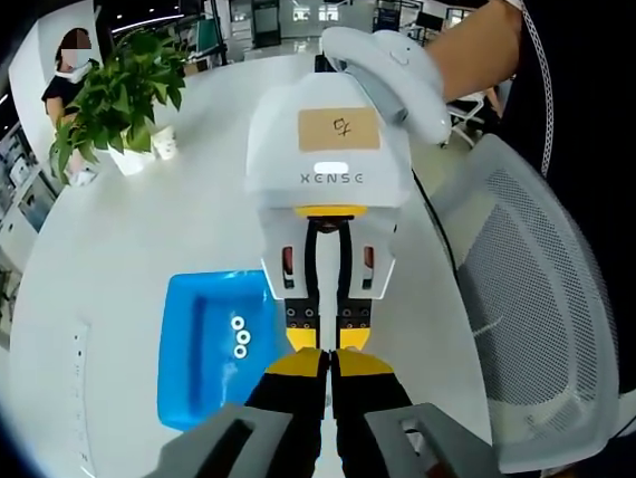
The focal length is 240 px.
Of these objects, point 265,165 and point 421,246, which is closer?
point 265,165

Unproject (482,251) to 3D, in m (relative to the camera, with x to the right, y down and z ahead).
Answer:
(0.232, 0.017, 0.275)

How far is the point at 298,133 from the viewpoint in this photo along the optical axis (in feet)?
0.228

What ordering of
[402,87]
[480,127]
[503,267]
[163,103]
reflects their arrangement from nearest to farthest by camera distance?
[402,87] → [503,267] → [163,103] → [480,127]

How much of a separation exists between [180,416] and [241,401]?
0.072 meters

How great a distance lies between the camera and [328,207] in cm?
7.8

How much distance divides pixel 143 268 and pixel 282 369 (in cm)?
33.1

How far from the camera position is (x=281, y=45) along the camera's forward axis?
3.739 m

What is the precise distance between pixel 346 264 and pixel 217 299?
190mm

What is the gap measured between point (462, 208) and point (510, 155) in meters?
0.114

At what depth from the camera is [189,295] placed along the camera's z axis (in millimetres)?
249

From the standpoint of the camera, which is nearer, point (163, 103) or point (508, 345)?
point (508, 345)

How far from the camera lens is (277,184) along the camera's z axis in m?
0.073

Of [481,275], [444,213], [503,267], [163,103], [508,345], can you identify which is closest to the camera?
[508,345]

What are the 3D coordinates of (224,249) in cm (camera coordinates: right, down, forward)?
(-13.0, 1.4, 31.0)

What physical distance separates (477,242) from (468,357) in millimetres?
164

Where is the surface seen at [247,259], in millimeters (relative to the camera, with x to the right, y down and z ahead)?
(-93, 27, 300)

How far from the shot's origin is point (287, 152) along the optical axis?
0.070 m

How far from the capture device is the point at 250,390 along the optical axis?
201 mm

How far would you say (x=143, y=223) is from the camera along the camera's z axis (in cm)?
34.6

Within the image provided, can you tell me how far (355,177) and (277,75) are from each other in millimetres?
1047

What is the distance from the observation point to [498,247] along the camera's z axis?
0.252 meters

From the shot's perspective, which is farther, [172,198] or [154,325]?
[172,198]
